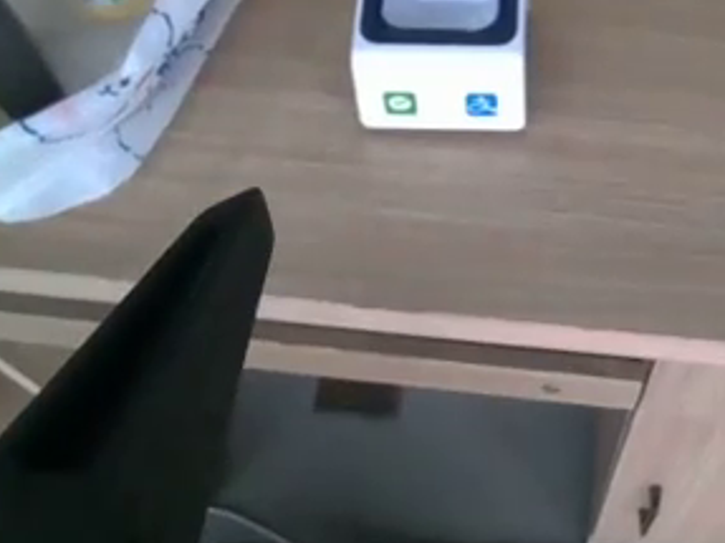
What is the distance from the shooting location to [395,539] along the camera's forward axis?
1.073 meters

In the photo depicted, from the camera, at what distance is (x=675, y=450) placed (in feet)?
1.984

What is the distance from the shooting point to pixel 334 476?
1127 mm

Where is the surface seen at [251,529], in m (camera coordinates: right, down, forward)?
(-0.135, 0.332, 1.114)

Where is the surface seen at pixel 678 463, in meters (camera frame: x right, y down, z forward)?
(0.254, 0.156, 0.632)

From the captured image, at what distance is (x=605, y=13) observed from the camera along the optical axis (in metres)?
0.509

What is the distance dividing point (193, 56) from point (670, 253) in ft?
0.955

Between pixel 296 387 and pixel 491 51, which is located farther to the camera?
pixel 296 387

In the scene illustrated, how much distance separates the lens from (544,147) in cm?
46.4

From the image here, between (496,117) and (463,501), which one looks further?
(463,501)

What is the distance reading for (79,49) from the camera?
0.549 m

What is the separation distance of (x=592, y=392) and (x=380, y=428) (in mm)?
649

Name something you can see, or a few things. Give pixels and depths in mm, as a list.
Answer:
- barcode scanner (445, 18): 443 mm

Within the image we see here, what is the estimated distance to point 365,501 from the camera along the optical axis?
1103mm

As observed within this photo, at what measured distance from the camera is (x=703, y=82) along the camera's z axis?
472mm

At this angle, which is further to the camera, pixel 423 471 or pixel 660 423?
pixel 423 471

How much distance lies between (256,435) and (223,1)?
0.781 meters

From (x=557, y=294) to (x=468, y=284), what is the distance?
0.046 metres
